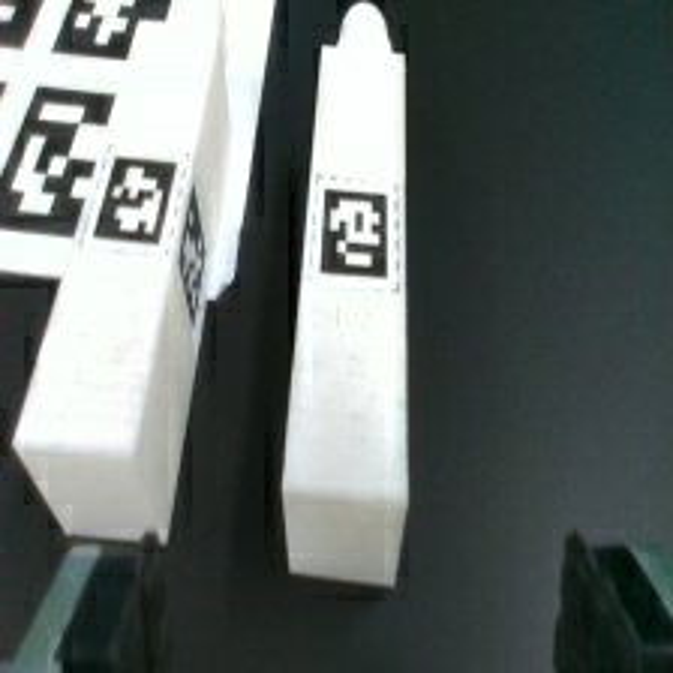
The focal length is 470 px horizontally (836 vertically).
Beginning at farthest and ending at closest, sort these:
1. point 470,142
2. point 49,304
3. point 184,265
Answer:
point 470,142 > point 49,304 > point 184,265

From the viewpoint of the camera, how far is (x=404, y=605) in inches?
5.29

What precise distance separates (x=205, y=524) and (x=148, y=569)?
2.55 inches

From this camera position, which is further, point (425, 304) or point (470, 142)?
point (470, 142)

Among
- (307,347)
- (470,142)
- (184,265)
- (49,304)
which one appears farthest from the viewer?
(470,142)

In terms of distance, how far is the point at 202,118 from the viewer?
159mm

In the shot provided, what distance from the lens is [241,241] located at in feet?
0.59

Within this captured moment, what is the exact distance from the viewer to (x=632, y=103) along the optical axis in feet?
0.71

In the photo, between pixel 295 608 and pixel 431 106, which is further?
pixel 431 106

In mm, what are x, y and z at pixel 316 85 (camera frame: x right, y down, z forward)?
(-11, -62, 214)

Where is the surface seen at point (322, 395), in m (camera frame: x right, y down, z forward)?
(-0.005, 0.009, 0.121)

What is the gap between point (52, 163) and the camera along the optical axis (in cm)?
19.2

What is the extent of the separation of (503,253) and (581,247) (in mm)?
31

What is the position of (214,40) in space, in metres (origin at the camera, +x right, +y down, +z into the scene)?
(-0.046, -0.059, 0.172)

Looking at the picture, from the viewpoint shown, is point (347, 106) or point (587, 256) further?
point (587, 256)

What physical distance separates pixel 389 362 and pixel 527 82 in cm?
13.7

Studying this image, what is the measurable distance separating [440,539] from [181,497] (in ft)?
0.26

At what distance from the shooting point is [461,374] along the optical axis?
0.532ft

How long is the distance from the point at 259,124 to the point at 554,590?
14.9 cm

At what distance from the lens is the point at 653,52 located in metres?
0.23

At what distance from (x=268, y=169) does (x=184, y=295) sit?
0.06m

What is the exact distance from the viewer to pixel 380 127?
0.16m

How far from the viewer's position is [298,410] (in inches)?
4.71
